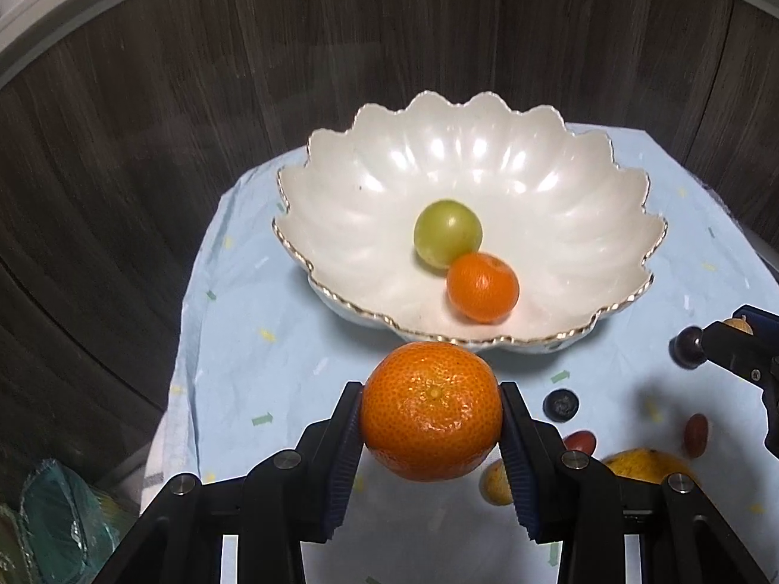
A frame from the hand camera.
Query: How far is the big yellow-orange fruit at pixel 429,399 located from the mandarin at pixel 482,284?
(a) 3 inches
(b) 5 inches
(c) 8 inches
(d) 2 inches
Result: (b)
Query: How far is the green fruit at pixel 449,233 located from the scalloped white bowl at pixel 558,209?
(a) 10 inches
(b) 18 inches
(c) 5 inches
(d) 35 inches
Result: (c)
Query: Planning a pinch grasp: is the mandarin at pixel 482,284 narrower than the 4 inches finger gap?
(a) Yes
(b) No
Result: (a)
